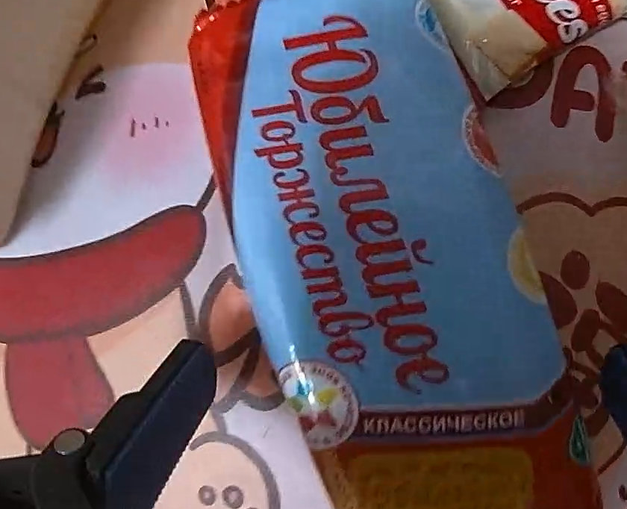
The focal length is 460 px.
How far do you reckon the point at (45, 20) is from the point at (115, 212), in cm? 7.0 cm
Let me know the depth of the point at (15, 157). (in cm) 13.4 cm
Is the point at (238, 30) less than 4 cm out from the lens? no
